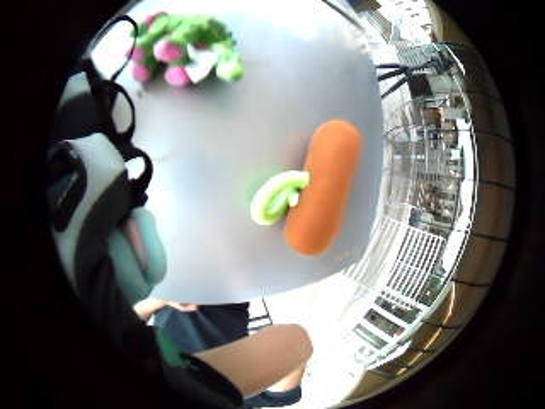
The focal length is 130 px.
Now determine: point (300, 232) or point (334, 244), which is farther from the camera?
Point (334, 244), it's more distant.
Point (203, 247) — depth (cm)?
Estimated at 18.0 cm.
How far off is point (268, 179) from point (334, 244) (cm)?
About 25.5 cm.
How far does point (217, 230) lie from the point of view of this shot (cm)?
Point (217, 230) sits about 18.3 cm away.
the depth at point (184, 266) (cm)?
Looks like 17.2 cm.
need distance point (300, 232) to point (184, 266)
Measure in cm.
~20.6 cm
Let me know the depth of point (268, 179). Measure in cm.
Looks like 19.6 cm.
